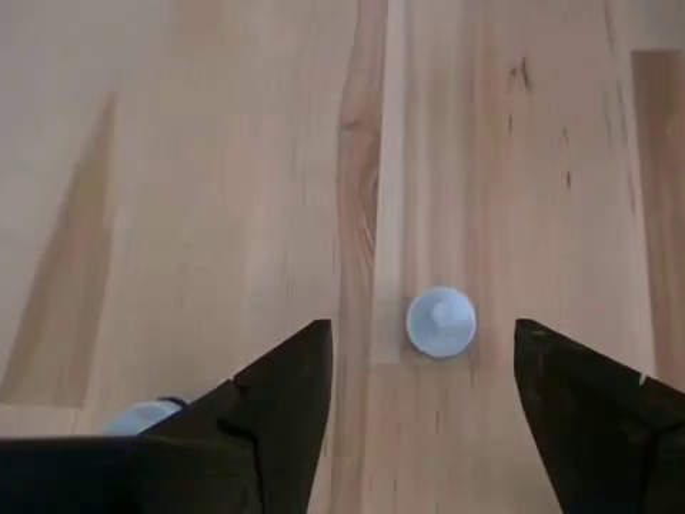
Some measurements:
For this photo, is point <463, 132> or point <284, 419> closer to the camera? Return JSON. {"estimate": "point <284, 419>"}
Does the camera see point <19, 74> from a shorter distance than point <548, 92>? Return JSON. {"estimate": false}
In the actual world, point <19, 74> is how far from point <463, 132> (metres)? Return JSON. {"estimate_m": 0.176}
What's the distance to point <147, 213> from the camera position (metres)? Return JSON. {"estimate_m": 0.171}
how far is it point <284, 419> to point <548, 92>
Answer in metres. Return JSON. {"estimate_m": 0.144}
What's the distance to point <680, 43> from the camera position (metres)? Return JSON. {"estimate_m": 0.153}
